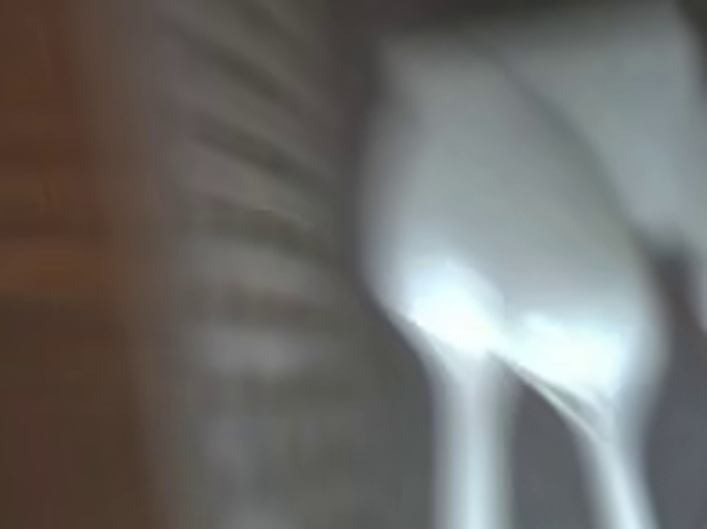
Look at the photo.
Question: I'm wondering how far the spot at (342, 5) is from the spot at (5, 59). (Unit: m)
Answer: I'd say 0.073 metres.

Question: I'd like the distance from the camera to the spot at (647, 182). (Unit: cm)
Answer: Depth: 24.4 centimetres.

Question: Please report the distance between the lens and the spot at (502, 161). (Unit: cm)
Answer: Estimated at 25.0 centimetres.

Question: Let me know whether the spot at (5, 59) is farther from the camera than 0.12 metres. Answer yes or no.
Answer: Yes

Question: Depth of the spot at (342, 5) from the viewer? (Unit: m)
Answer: Estimated at 0.257 metres.

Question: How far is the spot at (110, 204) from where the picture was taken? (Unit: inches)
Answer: Maybe 10.3 inches.

